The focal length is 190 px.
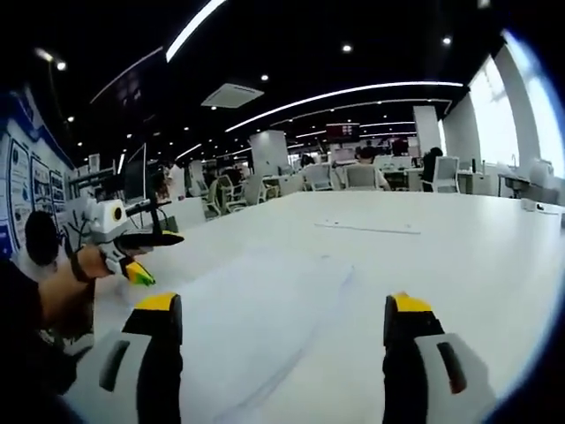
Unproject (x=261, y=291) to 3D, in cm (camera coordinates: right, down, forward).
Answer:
(-3.1, 11.4, 25.7)

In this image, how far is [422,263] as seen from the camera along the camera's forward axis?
241mm

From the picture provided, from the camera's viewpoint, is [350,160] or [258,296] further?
[350,160]

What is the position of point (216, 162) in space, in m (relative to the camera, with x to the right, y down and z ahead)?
(-1.836, -1.464, 4.804)

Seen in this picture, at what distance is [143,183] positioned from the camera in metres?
0.611

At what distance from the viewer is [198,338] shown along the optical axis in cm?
16.5

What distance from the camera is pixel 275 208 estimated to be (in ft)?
2.675

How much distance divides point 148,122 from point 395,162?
3577 millimetres

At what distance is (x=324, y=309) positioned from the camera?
0.667 ft

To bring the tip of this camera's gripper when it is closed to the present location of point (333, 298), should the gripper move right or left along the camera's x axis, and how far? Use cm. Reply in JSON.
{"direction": "right", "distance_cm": 5.5}

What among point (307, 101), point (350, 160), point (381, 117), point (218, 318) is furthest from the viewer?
point (381, 117)

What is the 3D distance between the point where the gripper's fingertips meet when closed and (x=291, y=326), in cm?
9.1

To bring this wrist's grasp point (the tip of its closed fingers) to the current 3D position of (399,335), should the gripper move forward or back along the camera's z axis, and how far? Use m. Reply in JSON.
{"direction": "back", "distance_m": 0.069}

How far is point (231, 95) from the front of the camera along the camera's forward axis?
112.92 inches

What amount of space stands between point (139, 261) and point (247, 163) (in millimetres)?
4926

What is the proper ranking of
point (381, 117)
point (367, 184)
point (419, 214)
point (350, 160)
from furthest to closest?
1. point (381, 117)
2. point (350, 160)
3. point (367, 184)
4. point (419, 214)

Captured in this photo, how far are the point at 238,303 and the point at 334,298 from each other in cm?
13.0

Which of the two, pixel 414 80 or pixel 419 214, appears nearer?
pixel 419 214

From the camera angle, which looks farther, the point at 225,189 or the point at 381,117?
the point at 381,117

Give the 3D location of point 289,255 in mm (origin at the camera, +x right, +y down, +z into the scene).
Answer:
(13, 82, 365)

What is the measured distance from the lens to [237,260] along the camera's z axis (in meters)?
0.373

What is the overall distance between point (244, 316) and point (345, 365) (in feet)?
0.445

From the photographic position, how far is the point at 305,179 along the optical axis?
12.208 ft

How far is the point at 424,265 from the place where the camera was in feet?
0.770

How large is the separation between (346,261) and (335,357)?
7.67 inches

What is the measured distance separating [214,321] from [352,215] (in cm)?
50.3

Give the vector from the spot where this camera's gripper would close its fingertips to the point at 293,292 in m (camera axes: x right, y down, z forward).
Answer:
(0.004, 0.055, 0.119)
